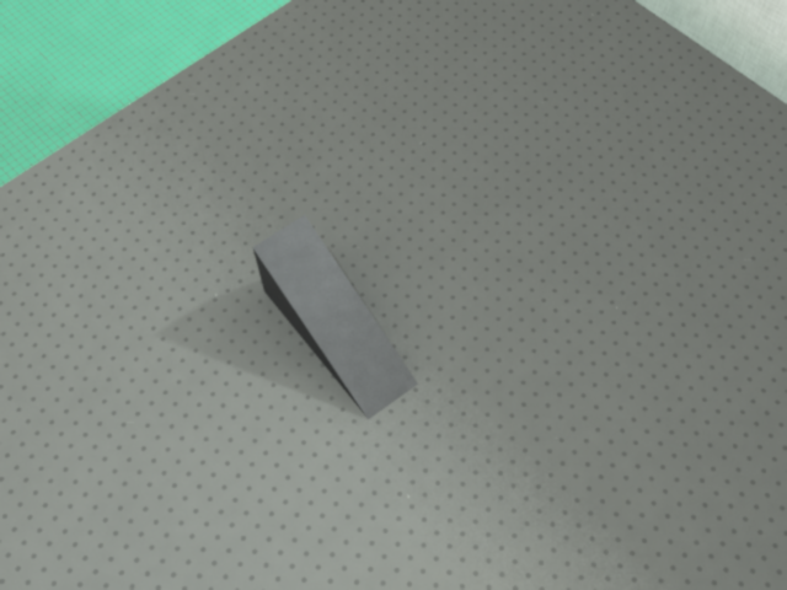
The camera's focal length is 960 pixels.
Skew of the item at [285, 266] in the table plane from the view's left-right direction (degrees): 52°
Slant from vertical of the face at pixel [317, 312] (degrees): 64°
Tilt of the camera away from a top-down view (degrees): 29°
